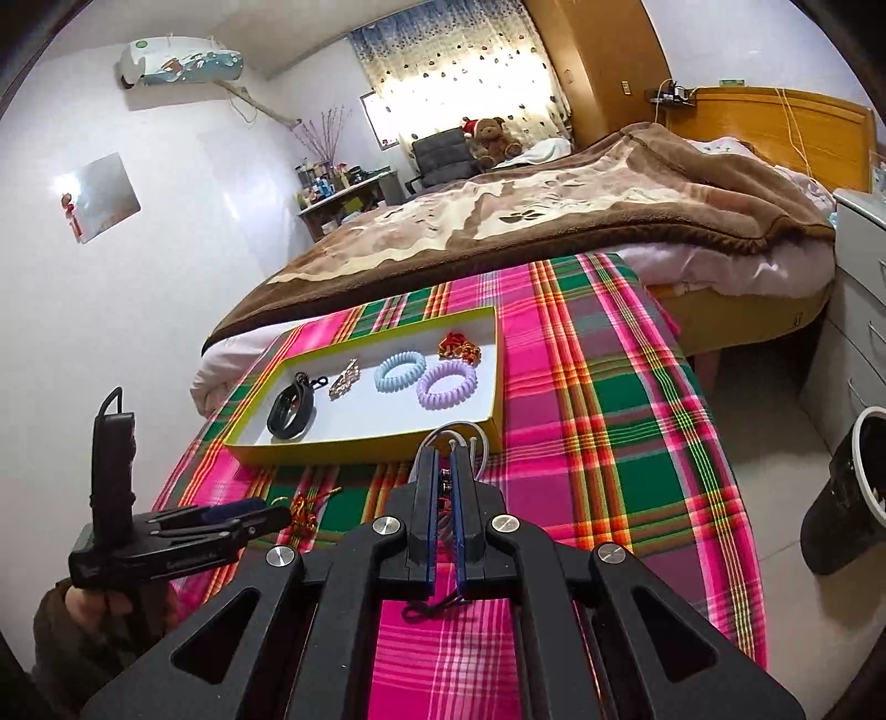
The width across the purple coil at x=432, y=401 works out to 53 mm.
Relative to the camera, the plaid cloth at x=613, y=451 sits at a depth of 192 mm.
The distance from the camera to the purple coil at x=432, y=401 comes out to 281 mm.
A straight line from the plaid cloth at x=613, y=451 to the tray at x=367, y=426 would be 201 mm long.
